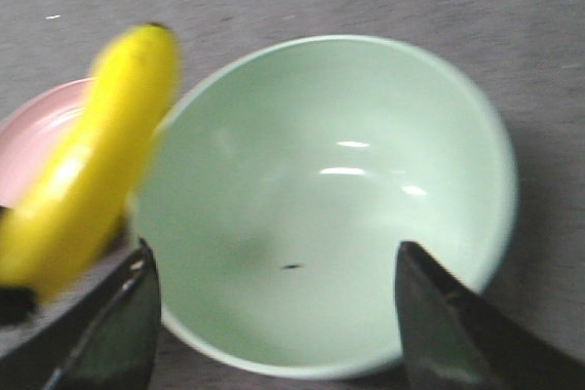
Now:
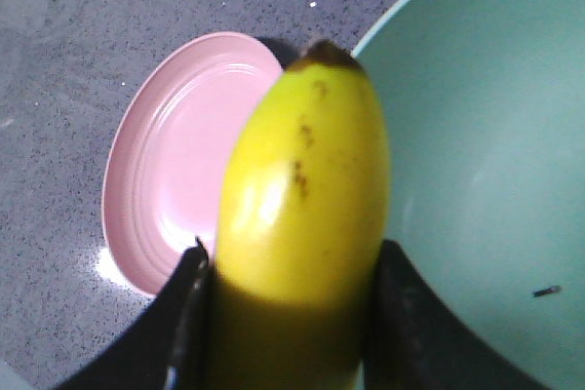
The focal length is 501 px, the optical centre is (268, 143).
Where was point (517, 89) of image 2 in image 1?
[298, 145]
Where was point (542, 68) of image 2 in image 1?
[313, 134]
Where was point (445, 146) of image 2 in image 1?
[250, 173]
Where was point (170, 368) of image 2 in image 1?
on the gripper
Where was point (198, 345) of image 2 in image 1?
on the gripper
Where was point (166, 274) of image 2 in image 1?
hidden
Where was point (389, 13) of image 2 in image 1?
[228, 74]
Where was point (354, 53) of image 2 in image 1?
[202, 93]
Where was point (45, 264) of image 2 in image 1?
out of view
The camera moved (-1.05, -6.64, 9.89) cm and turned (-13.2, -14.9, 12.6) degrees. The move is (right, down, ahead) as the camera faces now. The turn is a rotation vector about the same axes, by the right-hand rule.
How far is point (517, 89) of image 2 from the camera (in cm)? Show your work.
In image 1: (298, 145)
Lens distortion: small
With the camera's turn undone = (298, 145) rotated by (13.2, 14.9, -12.6) degrees = (423, 2)
Disparity in x = 423 − 517 = -94 px
Pixels from centre = 423 − 268 = 155 px
Depth = (focal length × move right − pixels from centre × move ahead) / disparity = (501 × (-1.05) − 155 × 9.89) / (-94) = (-526.05 − 1532.95) / (-94) = -2059 / (-94) = 21.9 cm
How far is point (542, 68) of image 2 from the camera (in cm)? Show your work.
In image 1: (313, 134)
Lens distortion: small
With the camera's turn undone = (313, 134) rotated by (13.2, 14.9, -12.6) degrees = (437, -14)
Disparity in x = 437 − 542 = -105 px
Pixels from centre = 437 − 268 = 169 px
Depth = (focal length × move right − pixels from centre × move ahead) / disparity = (501 × (-1.05) − 169 × 9.89) / (-105) = (-526.05 − 1671.41) / (-105) = -2197.46 / (-105) = 20.9 cm
